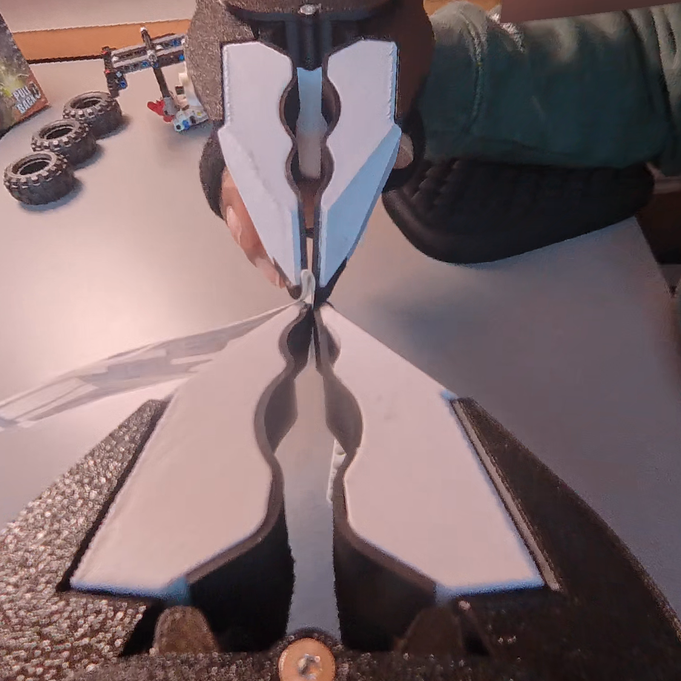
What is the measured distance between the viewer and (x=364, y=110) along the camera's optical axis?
0.548ft

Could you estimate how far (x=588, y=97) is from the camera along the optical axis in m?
0.311

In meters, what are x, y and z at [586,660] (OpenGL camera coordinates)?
(0.029, -0.037, -0.056)

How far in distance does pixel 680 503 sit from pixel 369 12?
24.5 centimetres

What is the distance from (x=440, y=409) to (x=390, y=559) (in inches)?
1.38

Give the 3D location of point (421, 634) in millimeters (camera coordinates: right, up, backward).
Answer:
(10, -36, -58)

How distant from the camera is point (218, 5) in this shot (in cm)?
19.3

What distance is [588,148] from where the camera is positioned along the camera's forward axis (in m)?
0.330

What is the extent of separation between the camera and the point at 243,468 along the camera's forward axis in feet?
0.264

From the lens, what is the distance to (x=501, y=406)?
0.862ft

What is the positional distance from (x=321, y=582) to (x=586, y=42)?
0.333 m

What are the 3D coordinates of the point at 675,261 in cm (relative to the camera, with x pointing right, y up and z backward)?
(23.2, 5.4, -35.2)

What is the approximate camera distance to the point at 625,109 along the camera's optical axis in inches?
12.48

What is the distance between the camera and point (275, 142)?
0.162 meters

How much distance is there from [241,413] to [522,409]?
0.675 ft

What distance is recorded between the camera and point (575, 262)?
330 mm
